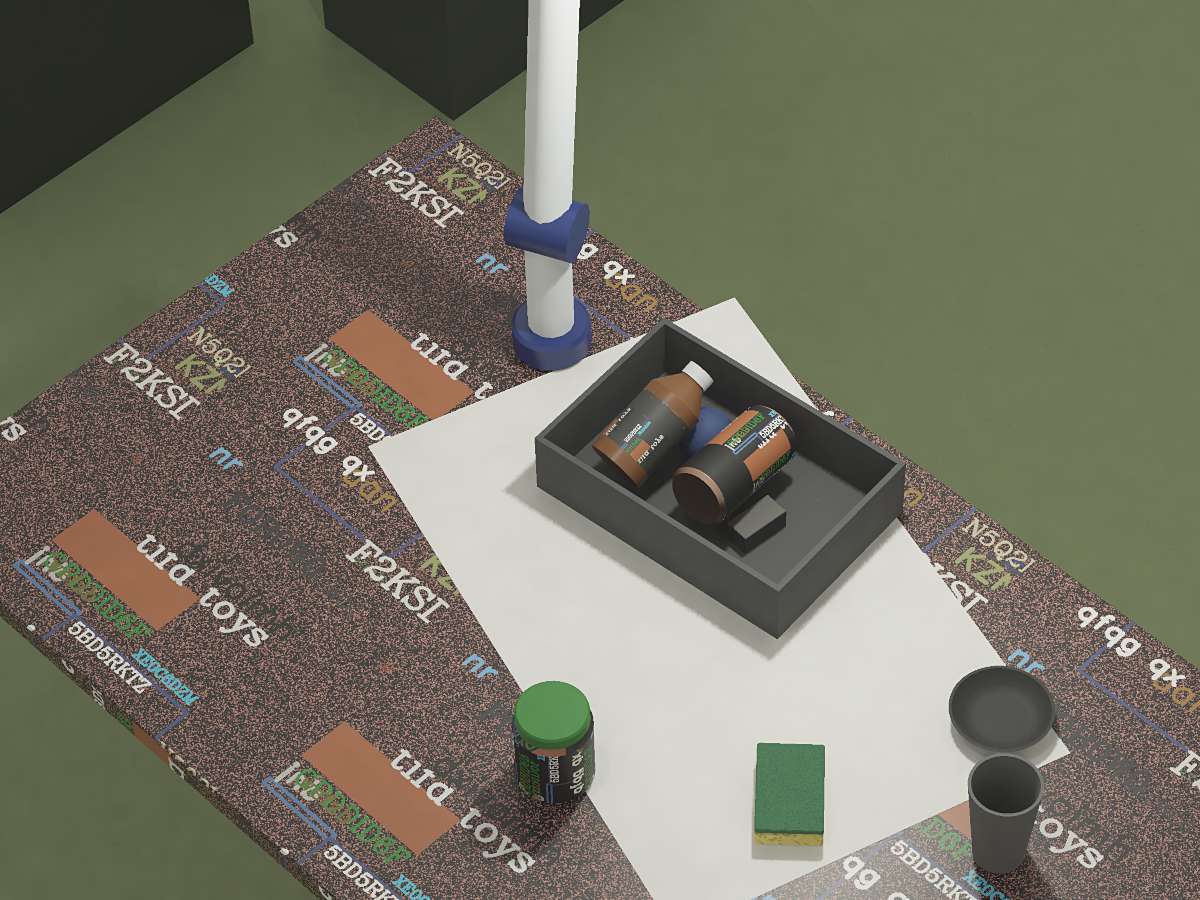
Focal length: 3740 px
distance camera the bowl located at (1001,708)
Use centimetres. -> 350 cm
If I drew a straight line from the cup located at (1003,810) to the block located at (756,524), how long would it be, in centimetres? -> 40 cm
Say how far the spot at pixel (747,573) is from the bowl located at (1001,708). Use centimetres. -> 27 cm
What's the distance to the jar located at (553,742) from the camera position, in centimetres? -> 337 cm
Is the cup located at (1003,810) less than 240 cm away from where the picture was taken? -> no
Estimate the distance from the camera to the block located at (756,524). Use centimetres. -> 362 cm
